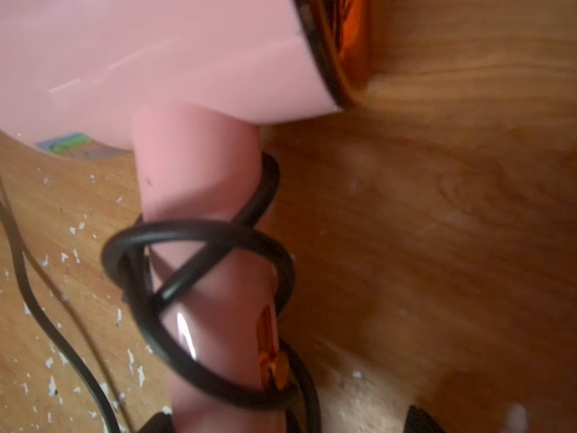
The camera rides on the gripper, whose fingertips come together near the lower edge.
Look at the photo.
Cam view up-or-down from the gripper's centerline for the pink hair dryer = up
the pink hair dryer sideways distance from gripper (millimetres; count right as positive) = -29
